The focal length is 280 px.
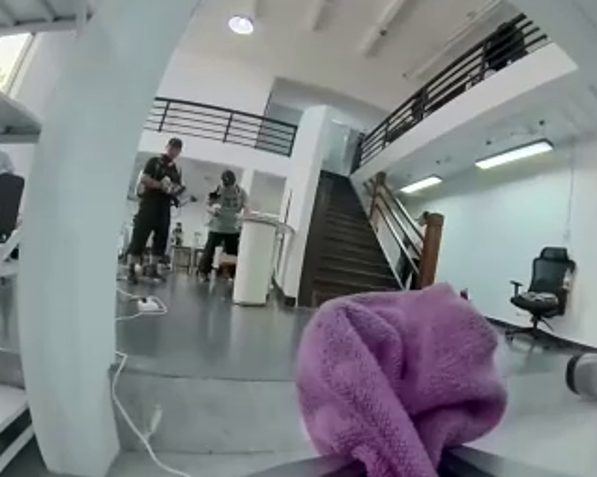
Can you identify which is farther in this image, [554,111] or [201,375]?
[554,111]

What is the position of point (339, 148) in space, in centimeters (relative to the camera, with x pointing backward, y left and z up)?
(-823.2, -106.2, 257.3)

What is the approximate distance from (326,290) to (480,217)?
2714 millimetres

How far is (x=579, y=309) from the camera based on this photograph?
6.139 feet

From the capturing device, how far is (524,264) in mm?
2751

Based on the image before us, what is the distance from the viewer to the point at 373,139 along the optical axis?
20.549 feet

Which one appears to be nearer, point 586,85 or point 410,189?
point 586,85

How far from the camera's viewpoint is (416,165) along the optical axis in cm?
447.3

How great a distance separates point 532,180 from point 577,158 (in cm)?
68.5

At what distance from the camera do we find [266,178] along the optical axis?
22.907 ft

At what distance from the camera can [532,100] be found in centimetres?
200.8

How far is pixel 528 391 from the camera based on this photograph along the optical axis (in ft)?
3.451

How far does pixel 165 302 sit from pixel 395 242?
10.077 feet

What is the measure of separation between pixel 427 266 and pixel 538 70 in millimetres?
2342

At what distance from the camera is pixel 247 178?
6551 millimetres

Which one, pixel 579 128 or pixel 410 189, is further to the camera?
pixel 410 189

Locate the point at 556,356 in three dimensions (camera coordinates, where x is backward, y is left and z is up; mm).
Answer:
(-1495, -2044, -897)
